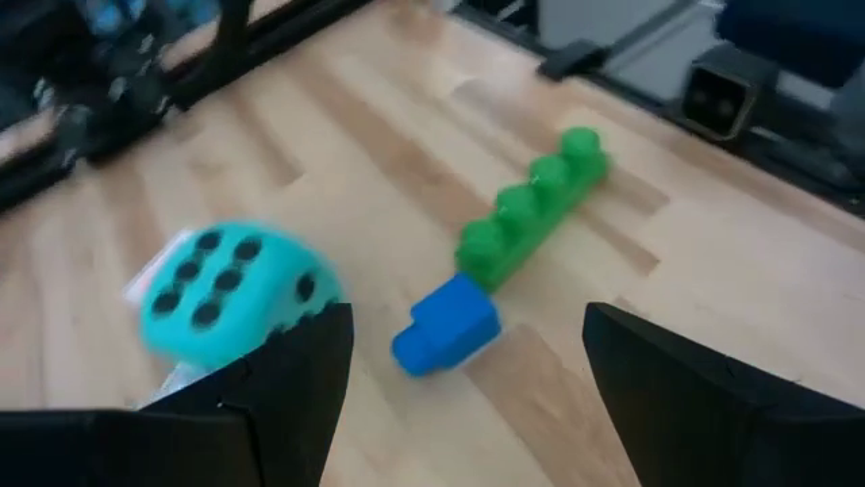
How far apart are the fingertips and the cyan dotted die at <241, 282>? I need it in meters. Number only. 0.150
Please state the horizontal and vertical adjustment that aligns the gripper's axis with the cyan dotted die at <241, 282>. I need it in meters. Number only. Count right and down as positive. (-0.106, 0.034)
